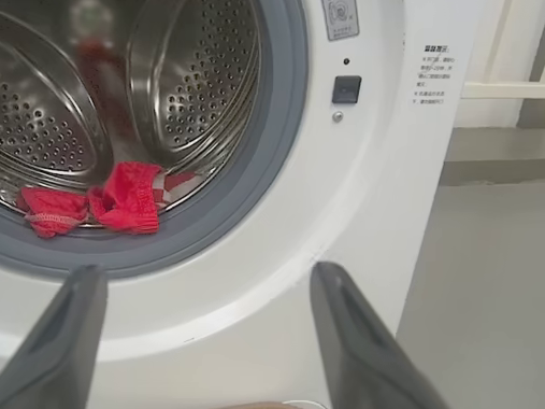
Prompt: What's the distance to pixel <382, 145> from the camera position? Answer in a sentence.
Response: It's roughly 44cm from the lens.

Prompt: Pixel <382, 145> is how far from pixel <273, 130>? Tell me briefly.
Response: About 9cm, straight-line.

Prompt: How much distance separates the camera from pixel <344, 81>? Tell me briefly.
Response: 42cm or so.

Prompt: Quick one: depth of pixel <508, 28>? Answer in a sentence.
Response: It's 152cm away.

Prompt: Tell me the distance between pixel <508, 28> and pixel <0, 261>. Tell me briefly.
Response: Looks like 151cm.

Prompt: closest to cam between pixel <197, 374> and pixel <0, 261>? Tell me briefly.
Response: Should be pixel <0, 261>.

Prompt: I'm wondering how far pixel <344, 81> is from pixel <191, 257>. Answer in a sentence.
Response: I get 20cm.

